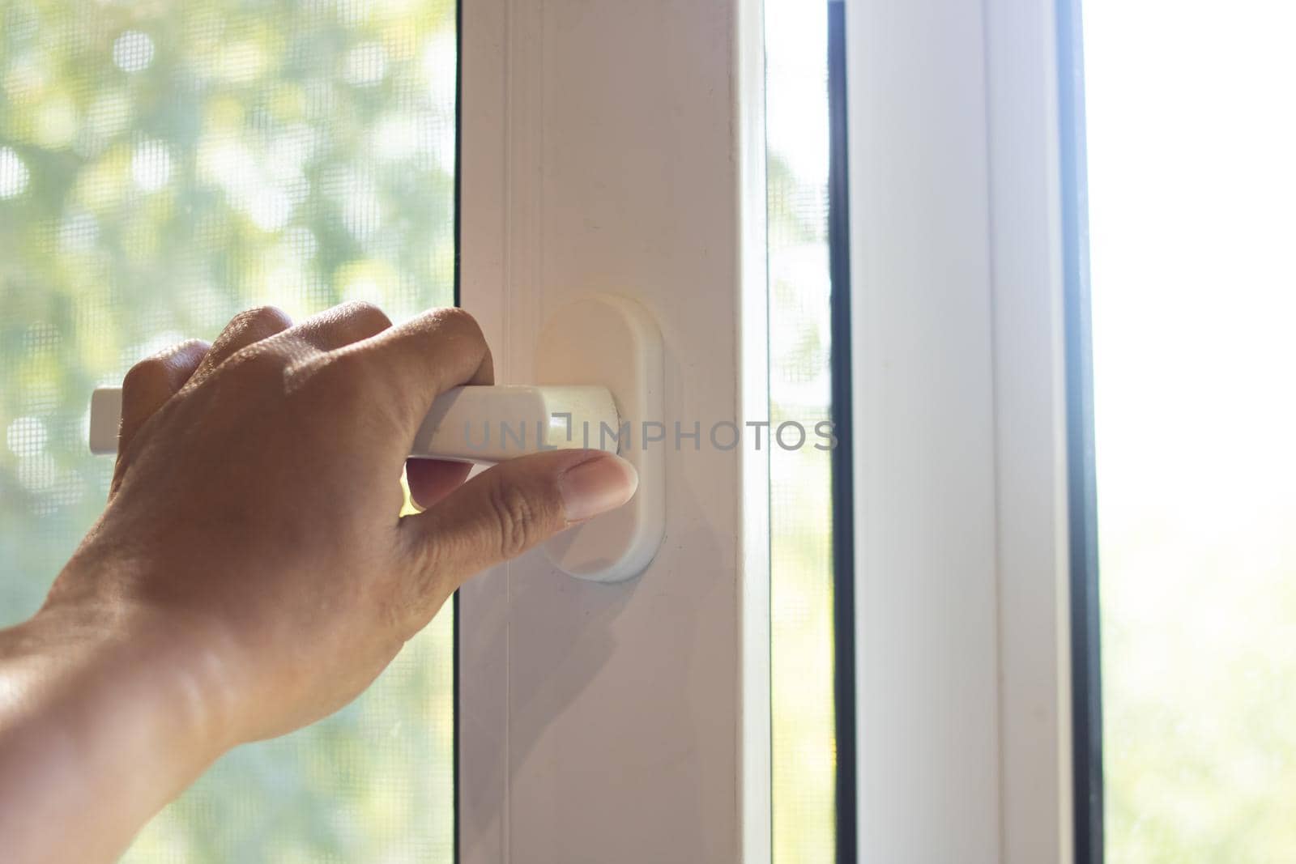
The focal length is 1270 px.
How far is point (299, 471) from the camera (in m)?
0.268
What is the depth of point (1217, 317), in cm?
31.8
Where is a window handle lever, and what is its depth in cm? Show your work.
Location: (463, 420)
Endpoints: (90, 423), (615, 420)
Size in pixels = √((615 − 90)² + (423 − 420)²) = 525 px
True size ≈ 11.6 cm
Depth = focal length × true size ÷ size in pixels = 1270 × 11.6 ÷ 525 = 28.1 cm
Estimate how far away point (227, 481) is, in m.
0.270
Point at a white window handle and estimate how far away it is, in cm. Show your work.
Location: (552, 423)
Endpoints: (94, 403), (661, 427)
Size in pixels = √((661 − 94)² + (427 − 403)²) = 568 px
True size ≈ 13.4 cm
Depth = focal length × true size ÷ size in pixels = 1270 × 13.4 ÷ 568 = 30.0 cm
